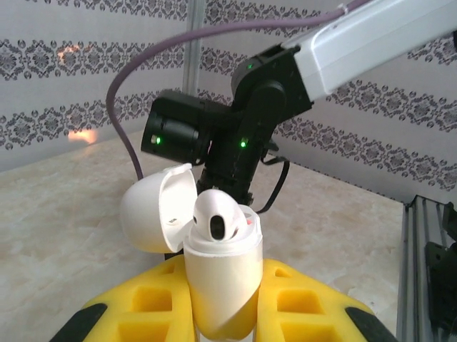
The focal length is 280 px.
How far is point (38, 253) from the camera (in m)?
0.388
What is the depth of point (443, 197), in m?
0.673
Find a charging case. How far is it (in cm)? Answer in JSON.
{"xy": [158, 204], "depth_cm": 6.8}
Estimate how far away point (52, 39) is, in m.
0.556
